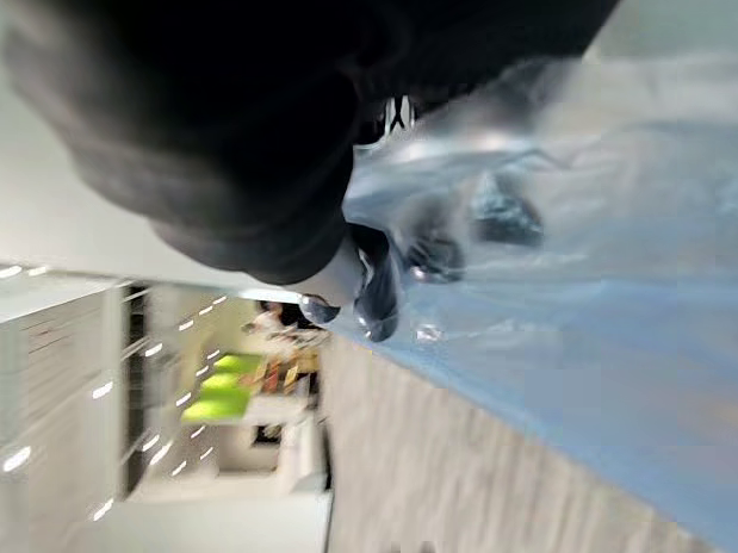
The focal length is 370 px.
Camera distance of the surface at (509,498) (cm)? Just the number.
105.0
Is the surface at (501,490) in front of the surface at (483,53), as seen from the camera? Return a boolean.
False
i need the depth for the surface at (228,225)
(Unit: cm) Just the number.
5.4
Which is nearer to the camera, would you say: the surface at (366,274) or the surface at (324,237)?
surface at (324,237)
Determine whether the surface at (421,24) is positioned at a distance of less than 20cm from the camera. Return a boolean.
True
